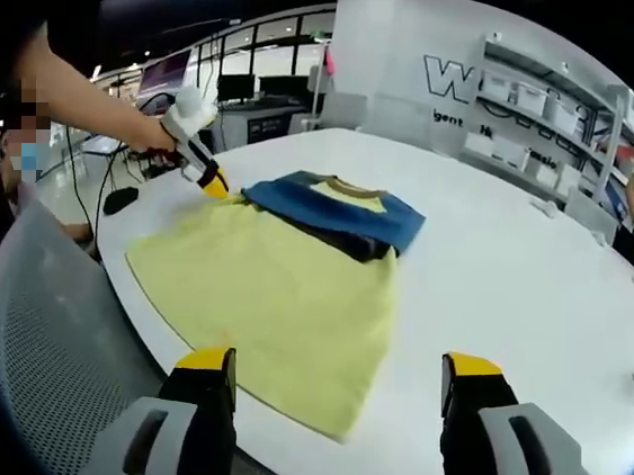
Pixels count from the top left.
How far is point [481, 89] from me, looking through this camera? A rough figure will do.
Close to 139 centimetres.
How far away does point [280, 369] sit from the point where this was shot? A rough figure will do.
It's roughly 18 centimetres from the lens.
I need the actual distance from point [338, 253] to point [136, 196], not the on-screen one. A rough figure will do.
48 centimetres
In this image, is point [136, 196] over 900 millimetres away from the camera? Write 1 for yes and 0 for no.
0
